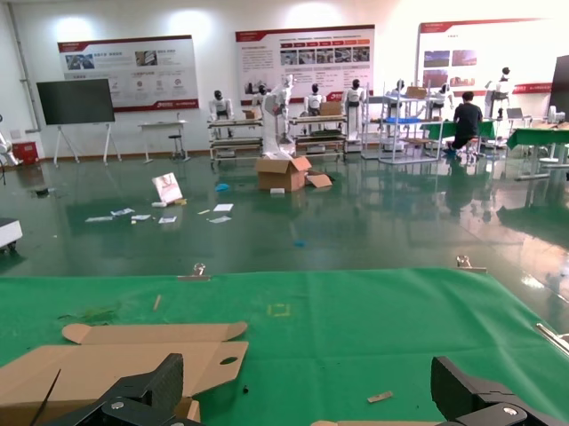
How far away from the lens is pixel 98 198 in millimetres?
4696

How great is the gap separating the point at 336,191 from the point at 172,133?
4235 millimetres

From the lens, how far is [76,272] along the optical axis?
2.686 m

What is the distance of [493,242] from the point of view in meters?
3.156

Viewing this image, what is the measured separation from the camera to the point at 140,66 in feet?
22.388

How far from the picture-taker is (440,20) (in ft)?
21.666

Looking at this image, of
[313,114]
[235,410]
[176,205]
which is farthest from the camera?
[313,114]

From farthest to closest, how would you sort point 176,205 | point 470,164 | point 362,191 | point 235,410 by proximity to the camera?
1. point 470,164
2. point 362,191
3. point 176,205
4. point 235,410

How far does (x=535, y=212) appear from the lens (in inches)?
152.31

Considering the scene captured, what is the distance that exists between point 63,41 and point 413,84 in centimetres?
686.5

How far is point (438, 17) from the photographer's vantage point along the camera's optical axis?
6.572 meters

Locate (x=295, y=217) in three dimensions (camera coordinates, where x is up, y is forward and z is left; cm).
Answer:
(-2.9, 384.0, -10.1)

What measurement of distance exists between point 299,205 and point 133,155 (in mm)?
4747

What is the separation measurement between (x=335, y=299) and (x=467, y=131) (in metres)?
6.323

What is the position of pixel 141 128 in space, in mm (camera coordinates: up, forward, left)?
(1822, 7249, 3022)

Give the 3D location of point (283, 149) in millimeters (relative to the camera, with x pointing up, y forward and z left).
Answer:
(1076, 5712, 53)

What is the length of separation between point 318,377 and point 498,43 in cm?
798.9

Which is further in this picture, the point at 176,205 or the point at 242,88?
the point at 242,88

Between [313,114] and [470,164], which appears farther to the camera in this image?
[313,114]

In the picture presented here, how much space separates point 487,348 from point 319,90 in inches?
284.04

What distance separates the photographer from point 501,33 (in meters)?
6.434

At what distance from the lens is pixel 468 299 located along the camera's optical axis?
63.3cm

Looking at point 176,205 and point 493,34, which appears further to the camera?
point 493,34
